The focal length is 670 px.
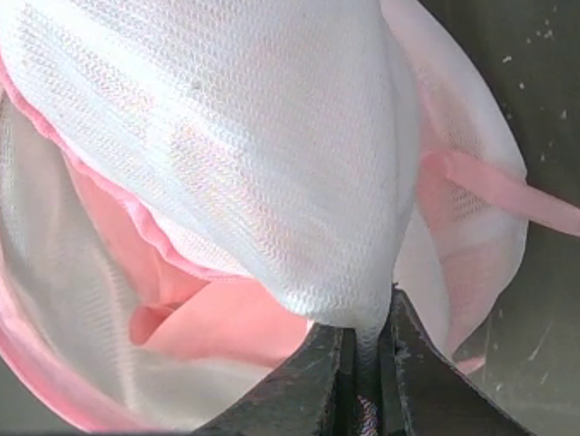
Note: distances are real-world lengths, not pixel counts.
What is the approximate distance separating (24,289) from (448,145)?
148 mm

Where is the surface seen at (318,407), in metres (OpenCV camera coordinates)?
(0.004, 0.024, 0.084)

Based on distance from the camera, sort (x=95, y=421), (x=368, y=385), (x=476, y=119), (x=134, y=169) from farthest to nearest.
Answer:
1. (x=95, y=421)
2. (x=476, y=119)
3. (x=134, y=169)
4. (x=368, y=385)

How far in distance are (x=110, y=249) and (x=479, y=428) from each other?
203 mm

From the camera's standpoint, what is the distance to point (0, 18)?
0.111m

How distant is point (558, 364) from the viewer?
0.233 meters

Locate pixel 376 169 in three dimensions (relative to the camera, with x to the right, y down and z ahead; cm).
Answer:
(1.5, -0.9, 11.7)

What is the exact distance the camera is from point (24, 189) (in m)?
0.240

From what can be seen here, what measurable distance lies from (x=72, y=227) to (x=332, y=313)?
0.161m

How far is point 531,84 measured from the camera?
232 millimetres

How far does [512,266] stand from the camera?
21.9cm

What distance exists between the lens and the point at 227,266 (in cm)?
14.3

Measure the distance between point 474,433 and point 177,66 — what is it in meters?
0.068

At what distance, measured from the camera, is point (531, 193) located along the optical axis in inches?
8.67

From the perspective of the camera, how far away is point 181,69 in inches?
4.14

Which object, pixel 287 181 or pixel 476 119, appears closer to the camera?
pixel 287 181

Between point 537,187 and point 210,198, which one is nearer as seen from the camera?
point 210,198
